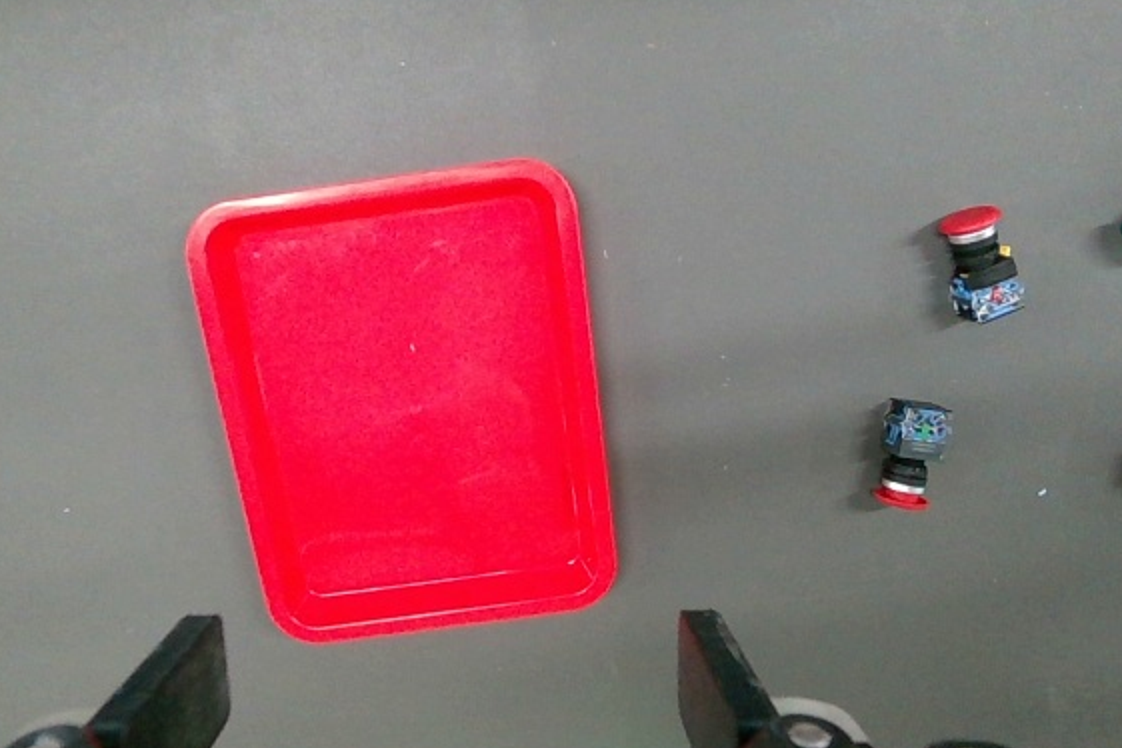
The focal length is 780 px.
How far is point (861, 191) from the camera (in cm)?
54.4
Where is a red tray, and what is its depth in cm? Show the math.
Position in the image: (411, 401)
Edges: (374, 181), (438, 626)
Span in pixels = sqrt((438 - 374)^2 + (626 - 181)^2) = 450 px
True span: about 33.1 cm
Distance from the camera = focal length * true span / span in pixels = 780 * 33.1 / 450 = 57.4 cm
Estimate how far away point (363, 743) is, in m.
0.64
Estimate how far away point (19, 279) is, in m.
0.55
